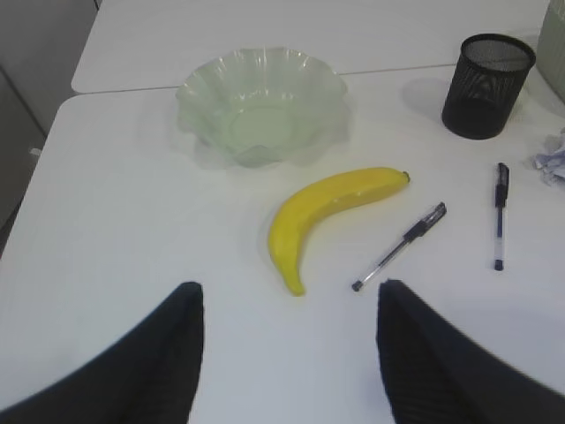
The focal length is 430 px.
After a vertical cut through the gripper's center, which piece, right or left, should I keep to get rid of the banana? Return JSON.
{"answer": "left"}
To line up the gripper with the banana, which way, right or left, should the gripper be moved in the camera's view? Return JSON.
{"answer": "right"}
